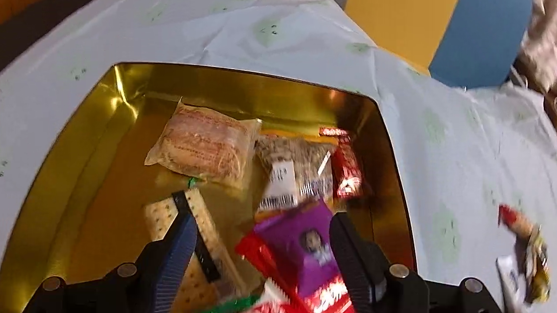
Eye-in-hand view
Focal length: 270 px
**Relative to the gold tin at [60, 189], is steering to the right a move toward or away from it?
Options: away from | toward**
away from

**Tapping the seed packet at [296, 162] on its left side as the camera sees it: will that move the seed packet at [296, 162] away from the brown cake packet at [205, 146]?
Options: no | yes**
yes

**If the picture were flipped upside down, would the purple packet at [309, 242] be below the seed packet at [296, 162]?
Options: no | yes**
no

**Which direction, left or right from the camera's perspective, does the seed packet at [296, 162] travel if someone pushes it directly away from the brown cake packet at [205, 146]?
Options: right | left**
right

